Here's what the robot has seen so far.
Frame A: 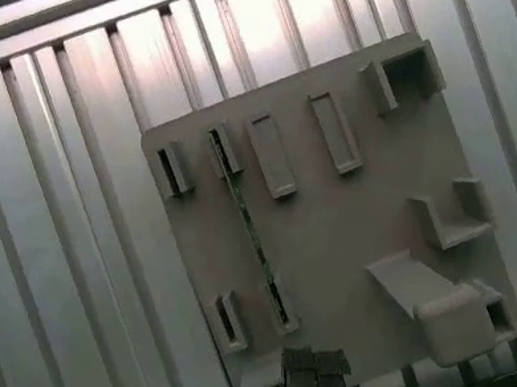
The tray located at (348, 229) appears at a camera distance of 36.4cm.
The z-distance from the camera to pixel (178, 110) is 37.1cm.
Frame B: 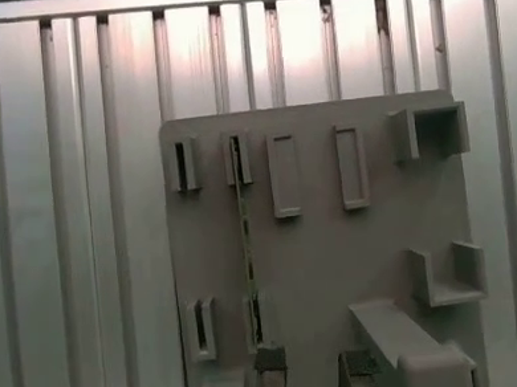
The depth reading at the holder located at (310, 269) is 36.5cm.
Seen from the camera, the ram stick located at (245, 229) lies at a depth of 36.3cm.
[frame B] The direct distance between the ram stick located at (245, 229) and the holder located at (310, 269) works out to 5.3cm.
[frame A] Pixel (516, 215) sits 36.5cm from the camera.
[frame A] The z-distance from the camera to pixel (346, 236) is 36.4cm.
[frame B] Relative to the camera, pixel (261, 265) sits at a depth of 36.6cm.
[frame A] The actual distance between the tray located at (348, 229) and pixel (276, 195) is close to 5.7cm.
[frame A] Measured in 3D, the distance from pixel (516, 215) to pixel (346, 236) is 12.2cm.
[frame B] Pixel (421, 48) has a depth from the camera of 36.9cm.
